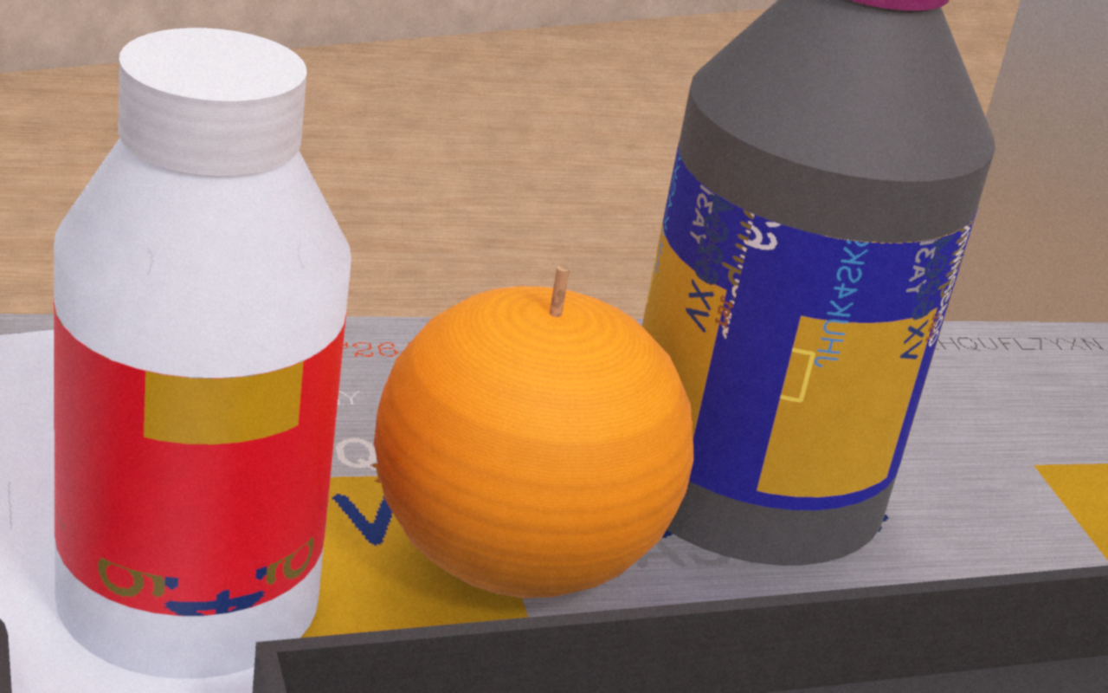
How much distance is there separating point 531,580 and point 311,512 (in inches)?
1.76

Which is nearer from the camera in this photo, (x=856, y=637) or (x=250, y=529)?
(x=250, y=529)

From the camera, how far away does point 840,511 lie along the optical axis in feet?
1.211

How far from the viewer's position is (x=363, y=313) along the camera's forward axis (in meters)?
2.268

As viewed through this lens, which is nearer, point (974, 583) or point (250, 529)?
point (250, 529)

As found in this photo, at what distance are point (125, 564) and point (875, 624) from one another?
0.141 m

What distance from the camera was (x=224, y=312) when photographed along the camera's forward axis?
0.278m

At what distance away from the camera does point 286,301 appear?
283mm

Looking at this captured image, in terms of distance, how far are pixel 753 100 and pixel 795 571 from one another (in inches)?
4.11

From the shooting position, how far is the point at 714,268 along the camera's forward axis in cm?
34.6

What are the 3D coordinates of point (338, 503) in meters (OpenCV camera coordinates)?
(-0.046, 0.034, 0.369)

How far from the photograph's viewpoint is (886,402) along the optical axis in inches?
14.07

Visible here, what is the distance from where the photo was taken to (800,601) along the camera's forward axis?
322 mm

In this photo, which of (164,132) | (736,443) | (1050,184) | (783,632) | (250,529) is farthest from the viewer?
(1050,184)

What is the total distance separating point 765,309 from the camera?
1.124ft

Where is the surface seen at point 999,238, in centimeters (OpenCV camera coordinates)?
(46.8, -11.3, 180.7)

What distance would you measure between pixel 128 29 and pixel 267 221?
2673 mm
